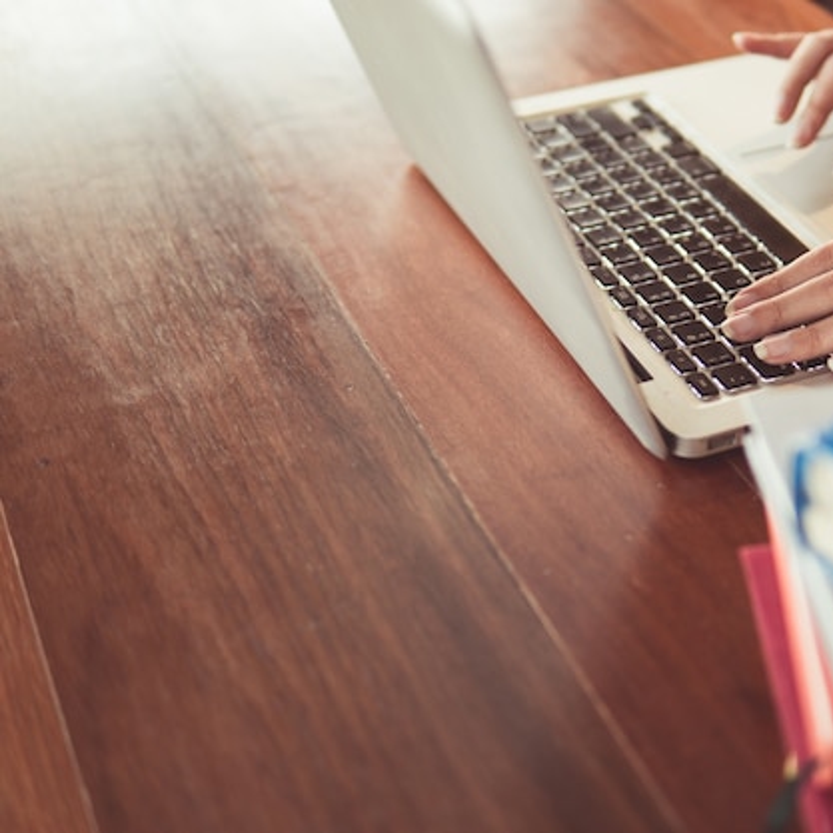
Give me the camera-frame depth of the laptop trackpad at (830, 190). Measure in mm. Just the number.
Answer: 1097
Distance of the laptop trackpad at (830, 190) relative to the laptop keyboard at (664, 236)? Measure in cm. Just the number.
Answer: 9.3
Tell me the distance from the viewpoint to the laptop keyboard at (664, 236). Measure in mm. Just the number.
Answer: 1055
